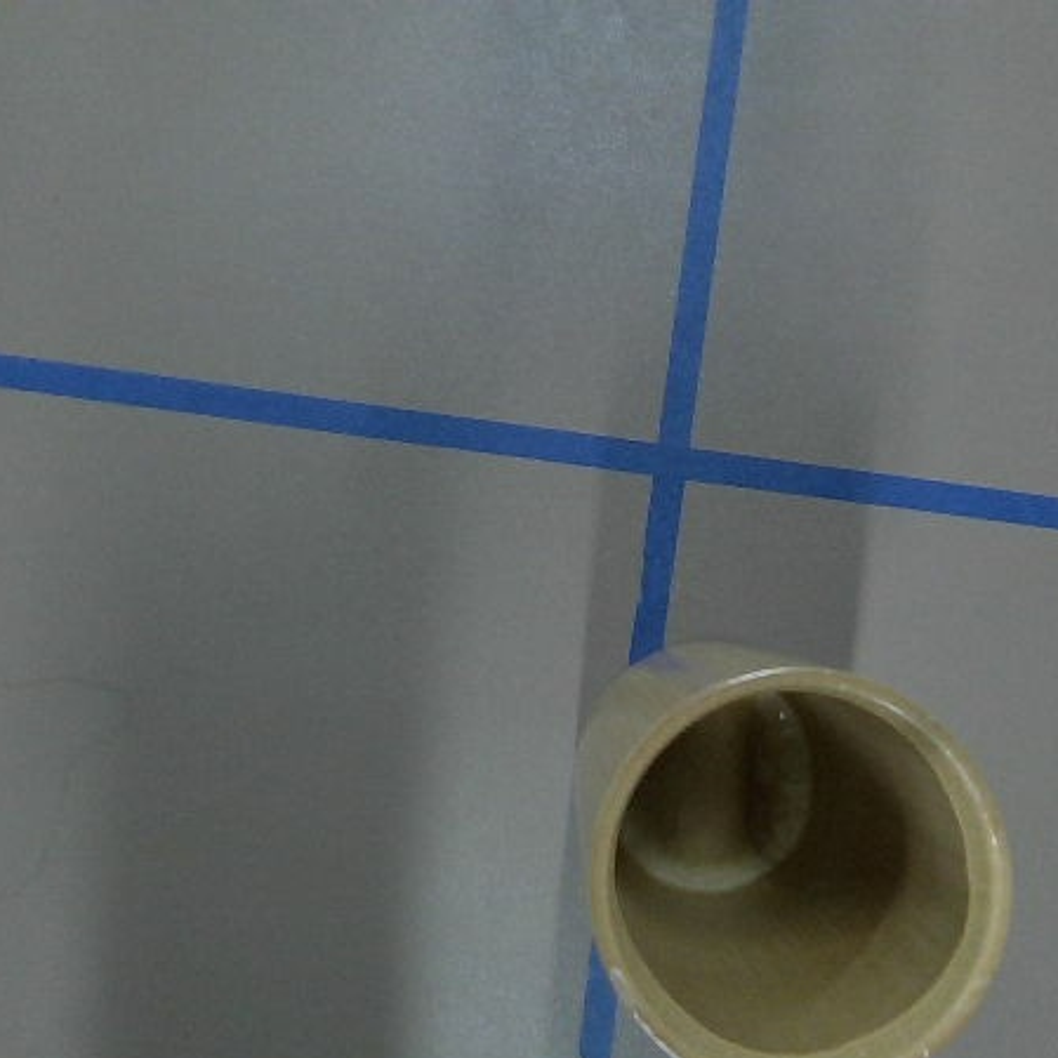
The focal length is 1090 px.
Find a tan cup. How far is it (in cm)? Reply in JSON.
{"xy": [799, 873], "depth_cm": 31.6}
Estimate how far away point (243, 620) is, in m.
0.33
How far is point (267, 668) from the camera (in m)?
0.33
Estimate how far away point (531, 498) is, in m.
0.34
